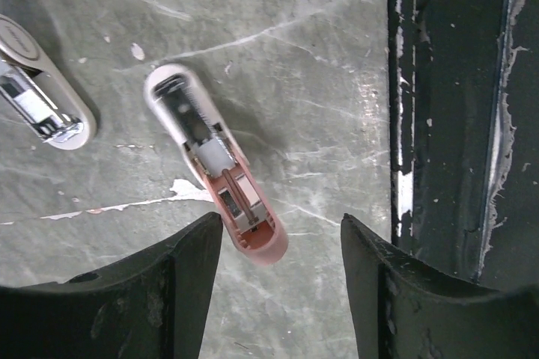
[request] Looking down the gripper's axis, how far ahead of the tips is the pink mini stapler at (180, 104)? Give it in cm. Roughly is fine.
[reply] 5 cm
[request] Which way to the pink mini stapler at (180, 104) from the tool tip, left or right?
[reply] left
